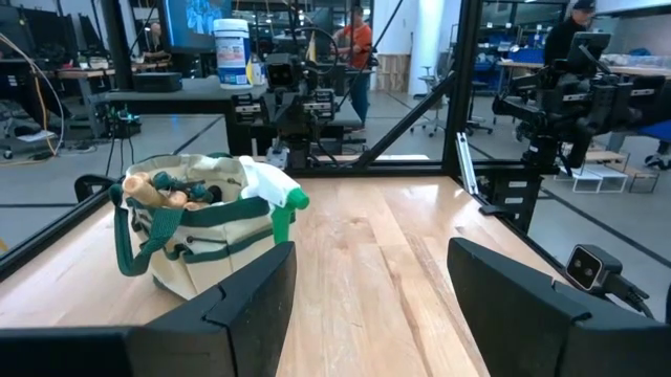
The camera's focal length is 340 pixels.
please estimate depth for point 6,154
(Unit: meters) Tell me briefly. Answer: Looking through the camera, point 6,154 is about 3.43 m away.
Please tell me the depth of point 537,294 as seen from the camera. (Unit: meters) Tell me briefly. Answer: The range from the camera to point 537,294 is 0.07 m.
Is point 537,279 more than 0.1 m from where the picture was taken? True or false? Answer: false
Is it the case that point 485,275 is closer to the camera than point 120,168? True or false? Answer: true
How far is it from point 6,154 over to point 120,168? (Unit: meters) Tell me briefly. Answer: The segment joining point 6,154 and point 120,168 has a length of 1.32 m.
Measure the straight-line distance from point 537,279 to point 651,142. (Unit: meters) Tell me briefly. Answer: The estimated distance from point 651,142 to point 537,279 is 4.86 m.
Point 651,142 or point 411,75: which one is nearer the camera? Tell me briefly. Answer: Point 651,142 and point 411,75 differ in depth, and the closer of them is point 651,142.
